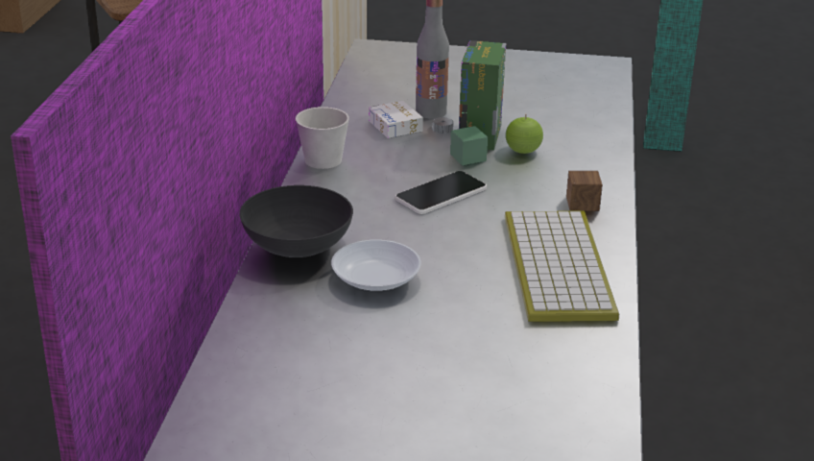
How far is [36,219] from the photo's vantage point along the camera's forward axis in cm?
132.3

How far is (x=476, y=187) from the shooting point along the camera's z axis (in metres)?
2.104

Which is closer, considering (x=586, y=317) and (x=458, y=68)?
(x=586, y=317)

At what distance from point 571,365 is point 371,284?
33.3cm

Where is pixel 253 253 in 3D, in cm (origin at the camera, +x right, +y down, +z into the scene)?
(-23.5, 3.5, 192.4)

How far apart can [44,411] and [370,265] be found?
111.6cm

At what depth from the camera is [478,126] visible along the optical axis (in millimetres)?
2229

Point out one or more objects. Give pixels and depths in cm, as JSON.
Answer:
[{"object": "bowl", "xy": [375, 264], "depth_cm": 189.3}]

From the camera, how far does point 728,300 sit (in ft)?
10.170

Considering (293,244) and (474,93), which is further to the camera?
(474,93)

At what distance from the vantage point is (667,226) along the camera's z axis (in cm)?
341.7

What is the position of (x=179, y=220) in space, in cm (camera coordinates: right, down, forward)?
(-32.9, -1.5, 180.5)

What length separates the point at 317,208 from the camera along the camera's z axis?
1.993m

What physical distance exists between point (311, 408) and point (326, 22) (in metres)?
1.790

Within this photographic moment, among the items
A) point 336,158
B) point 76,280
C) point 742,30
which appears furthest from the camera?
point 742,30

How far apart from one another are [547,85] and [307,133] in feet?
1.955

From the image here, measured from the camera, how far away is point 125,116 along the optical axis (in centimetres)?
154.7

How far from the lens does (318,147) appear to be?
2145 millimetres
